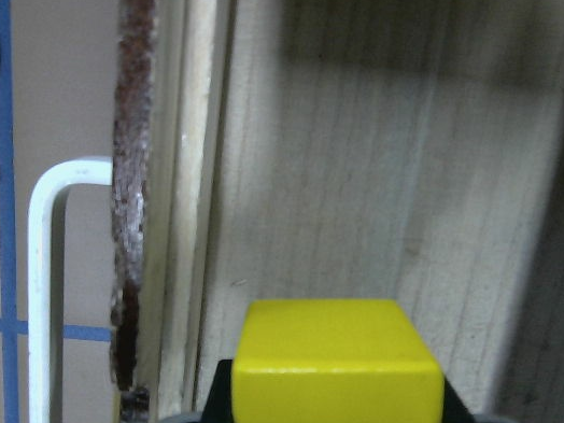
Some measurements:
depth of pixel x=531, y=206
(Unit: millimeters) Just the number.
194
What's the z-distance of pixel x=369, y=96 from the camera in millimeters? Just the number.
184
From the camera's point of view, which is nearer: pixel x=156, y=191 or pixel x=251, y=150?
pixel x=156, y=191
